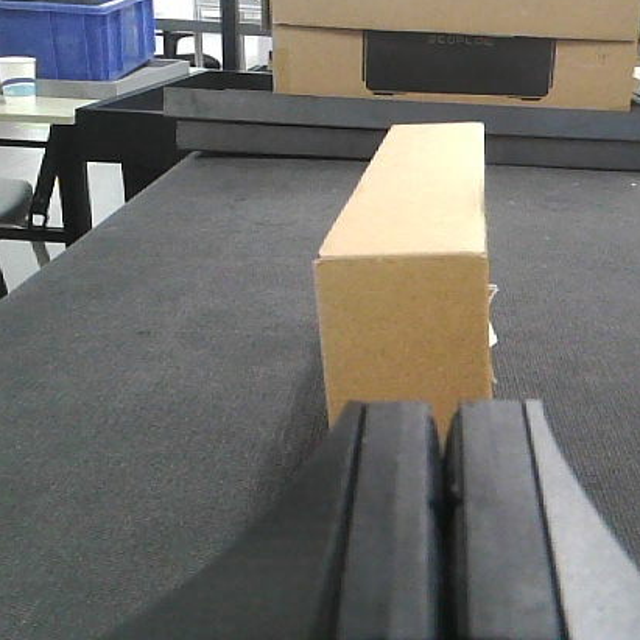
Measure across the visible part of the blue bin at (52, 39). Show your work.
Actual size ≈ 15.2 cm
Edge pixels: (52, 3), (54, 79)
Apparent size = √((54 − 52)² + (79 − 3)²) = 76 px
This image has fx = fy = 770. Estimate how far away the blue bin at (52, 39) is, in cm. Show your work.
Depth = focal length × actual size ÷ apparent size = 770 × 15.2 ÷ 76 = 154.0 cm
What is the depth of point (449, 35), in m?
0.98
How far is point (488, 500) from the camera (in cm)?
8.8
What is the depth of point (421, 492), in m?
0.09
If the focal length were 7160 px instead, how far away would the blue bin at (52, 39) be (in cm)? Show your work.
Depth = focal length × actual size ÷ apparent size = 7160 × 15.2 ÷ 76 = 1432.0 cm
